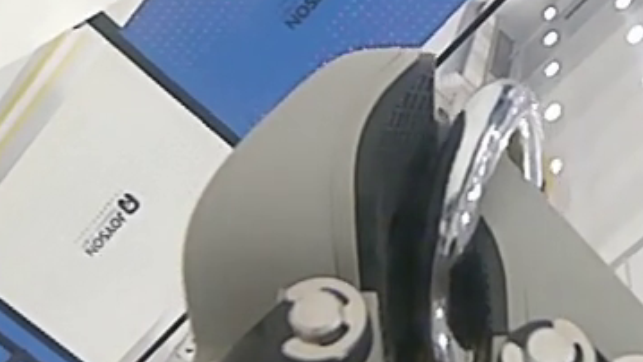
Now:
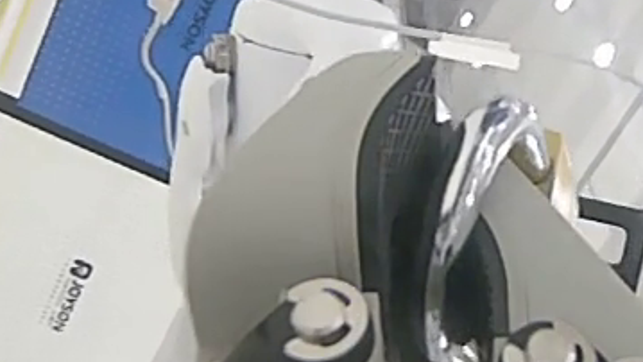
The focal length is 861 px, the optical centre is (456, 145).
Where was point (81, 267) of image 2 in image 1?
[128, 202]
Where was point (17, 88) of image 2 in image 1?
[123, 19]
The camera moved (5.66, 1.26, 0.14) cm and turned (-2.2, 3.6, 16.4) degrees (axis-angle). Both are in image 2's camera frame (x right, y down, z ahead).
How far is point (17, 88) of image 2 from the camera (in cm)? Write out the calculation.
Match in image 1: (123, 19)
Lens distortion: too large to triangulate
Estimated depth ≈ 348.8 cm
